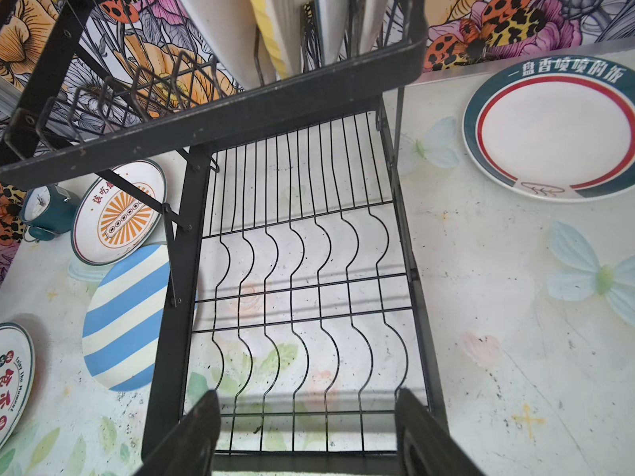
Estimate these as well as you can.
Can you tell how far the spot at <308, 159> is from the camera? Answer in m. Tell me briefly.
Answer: 0.407 m.
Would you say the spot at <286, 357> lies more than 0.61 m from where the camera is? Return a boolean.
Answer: false
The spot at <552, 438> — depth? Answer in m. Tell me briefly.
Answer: Maybe 0.241 m.
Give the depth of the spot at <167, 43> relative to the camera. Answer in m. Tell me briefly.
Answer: About 0.448 m from the camera.
